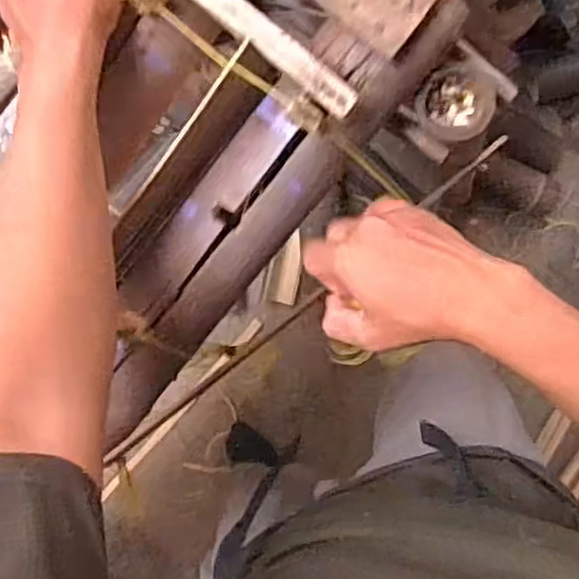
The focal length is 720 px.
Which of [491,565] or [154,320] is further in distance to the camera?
[154,320]

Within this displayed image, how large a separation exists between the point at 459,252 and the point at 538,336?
68mm

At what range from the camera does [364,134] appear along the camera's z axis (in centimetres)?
49.1

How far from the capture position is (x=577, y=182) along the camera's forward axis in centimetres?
132.7

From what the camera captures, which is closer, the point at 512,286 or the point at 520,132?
the point at 512,286

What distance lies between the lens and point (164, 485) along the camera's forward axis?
156.4cm

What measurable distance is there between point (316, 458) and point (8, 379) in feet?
4.061

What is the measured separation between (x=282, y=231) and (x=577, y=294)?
3.408ft

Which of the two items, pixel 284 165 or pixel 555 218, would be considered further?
pixel 555 218

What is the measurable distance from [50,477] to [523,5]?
987 millimetres

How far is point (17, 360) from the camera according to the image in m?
0.375

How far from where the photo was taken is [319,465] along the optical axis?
1546 millimetres

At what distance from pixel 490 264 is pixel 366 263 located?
0.246 ft

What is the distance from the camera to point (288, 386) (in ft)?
5.022

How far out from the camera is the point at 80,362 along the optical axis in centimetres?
39.7

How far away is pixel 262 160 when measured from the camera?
0.494 m

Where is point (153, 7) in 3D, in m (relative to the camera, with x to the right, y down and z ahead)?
(-0.089, -0.185, 0.480)

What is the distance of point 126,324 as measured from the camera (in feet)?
1.697

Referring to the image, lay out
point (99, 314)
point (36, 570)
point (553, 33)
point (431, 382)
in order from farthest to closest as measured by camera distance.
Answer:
point (553, 33)
point (431, 382)
point (99, 314)
point (36, 570)

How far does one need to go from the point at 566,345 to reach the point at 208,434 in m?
1.199

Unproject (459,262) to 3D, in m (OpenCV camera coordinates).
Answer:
(0.102, -0.016, 0.429)

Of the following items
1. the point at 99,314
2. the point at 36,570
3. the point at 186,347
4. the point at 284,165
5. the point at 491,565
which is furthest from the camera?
the point at 186,347

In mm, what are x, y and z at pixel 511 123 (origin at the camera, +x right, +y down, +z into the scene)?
(402, -300, 1295)
